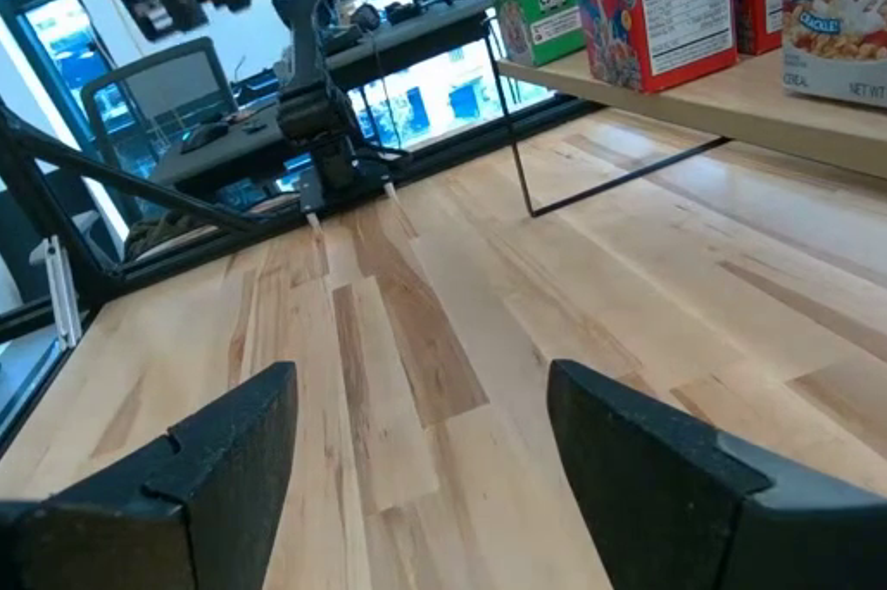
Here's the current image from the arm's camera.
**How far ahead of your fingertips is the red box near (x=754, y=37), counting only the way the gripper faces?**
Around 0.180 metres forward.

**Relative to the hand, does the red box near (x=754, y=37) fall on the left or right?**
The red box near (x=754, y=37)? right.

